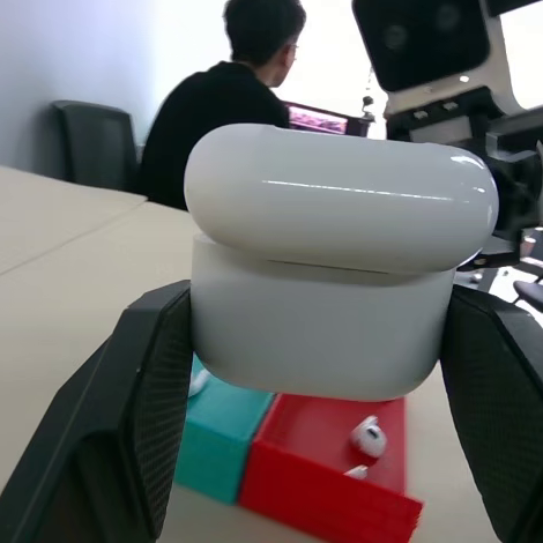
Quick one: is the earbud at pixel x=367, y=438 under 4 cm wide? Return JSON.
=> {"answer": true}
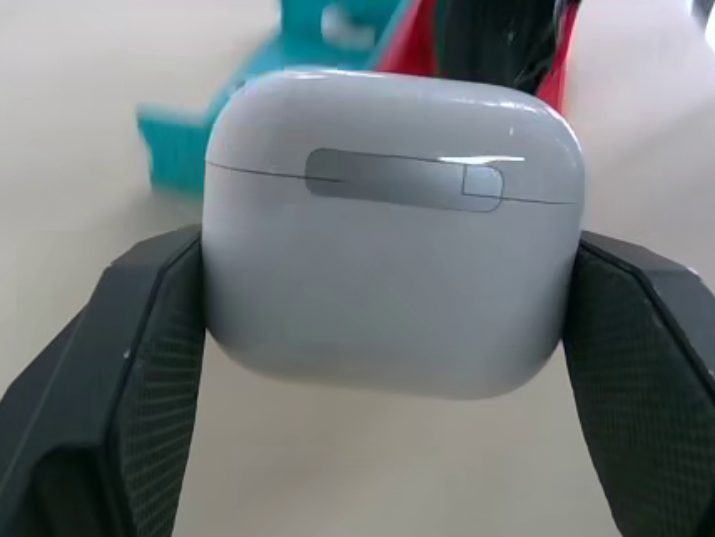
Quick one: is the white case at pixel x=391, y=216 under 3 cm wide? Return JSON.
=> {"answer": false}
